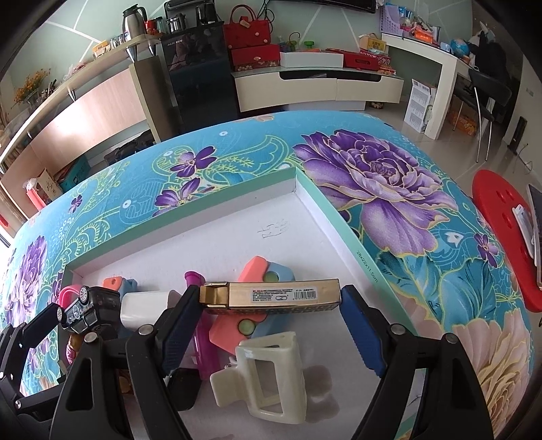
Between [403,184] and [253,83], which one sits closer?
[403,184]

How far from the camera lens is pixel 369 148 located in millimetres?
248

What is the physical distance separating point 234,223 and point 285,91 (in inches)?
47.10

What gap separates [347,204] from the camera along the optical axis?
19.6cm

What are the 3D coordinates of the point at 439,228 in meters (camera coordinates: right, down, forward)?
(0.176, -0.004, 0.163)

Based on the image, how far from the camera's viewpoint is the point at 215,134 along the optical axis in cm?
29.0

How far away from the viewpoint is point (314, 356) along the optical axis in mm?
120

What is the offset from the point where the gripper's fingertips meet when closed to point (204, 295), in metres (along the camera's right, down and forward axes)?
(-0.038, -0.001, -0.020)

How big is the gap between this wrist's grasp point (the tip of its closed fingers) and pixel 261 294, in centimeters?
2.0

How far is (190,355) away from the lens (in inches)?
4.47

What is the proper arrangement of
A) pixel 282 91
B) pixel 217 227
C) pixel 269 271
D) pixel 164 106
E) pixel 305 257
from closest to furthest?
pixel 269 271 < pixel 305 257 < pixel 217 227 < pixel 164 106 < pixel 282 91

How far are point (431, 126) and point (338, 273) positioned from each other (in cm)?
166.8

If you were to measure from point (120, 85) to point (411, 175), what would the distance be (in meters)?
1.47

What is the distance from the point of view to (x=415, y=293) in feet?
0.44

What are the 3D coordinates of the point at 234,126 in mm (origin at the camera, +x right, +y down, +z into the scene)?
(-57, -172, 300)

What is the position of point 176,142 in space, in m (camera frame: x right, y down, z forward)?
(-0.156, -0.151, 0.298)

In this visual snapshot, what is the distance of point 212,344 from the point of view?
0.12 metres

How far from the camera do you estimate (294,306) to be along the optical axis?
108mm

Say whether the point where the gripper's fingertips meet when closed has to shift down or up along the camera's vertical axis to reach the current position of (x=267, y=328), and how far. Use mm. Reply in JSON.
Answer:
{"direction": "down", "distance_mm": 23}

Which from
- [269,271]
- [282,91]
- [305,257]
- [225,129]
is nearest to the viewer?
[269,271]

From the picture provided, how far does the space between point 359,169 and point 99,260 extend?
320 millimetres

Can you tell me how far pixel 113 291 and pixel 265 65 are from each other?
1424 millimetres

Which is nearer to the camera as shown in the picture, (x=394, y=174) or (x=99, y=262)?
(x=99, y=262)

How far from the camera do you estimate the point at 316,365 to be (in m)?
0.12

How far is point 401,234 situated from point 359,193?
0.06m

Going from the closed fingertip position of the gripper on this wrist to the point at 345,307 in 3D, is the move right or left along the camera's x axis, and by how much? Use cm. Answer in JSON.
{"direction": "right", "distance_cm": 4.0}
